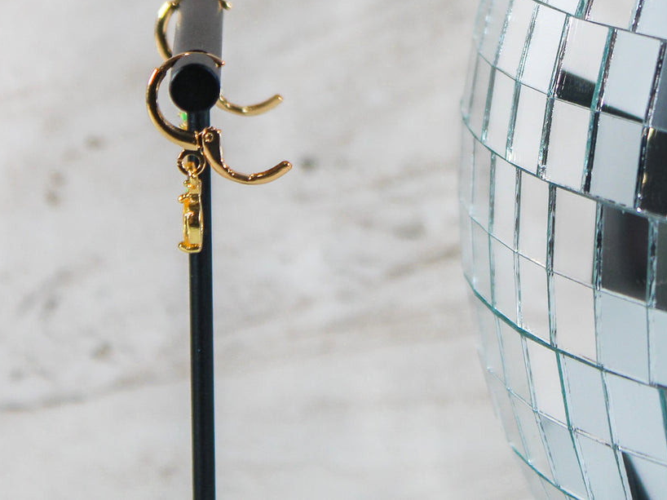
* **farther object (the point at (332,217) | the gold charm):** The point at (332,217)
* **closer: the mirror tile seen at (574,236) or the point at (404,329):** The mirror tile seen at (574,236)
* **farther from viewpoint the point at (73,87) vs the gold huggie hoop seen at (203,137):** The point at (73,87)
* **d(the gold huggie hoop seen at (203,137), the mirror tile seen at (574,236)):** 44 mm
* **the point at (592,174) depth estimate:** 144 mm
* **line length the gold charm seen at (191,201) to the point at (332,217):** 53 mm
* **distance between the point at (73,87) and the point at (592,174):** 88 mm
